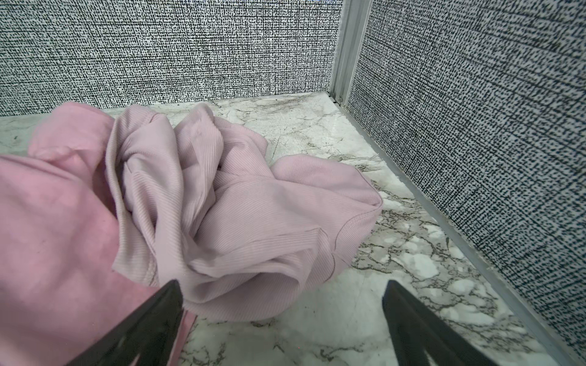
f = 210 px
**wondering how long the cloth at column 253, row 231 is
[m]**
approximately 0.208 m

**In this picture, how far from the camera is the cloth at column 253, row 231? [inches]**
approximately 5.5 in

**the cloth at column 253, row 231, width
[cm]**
approximately 14.8 cm

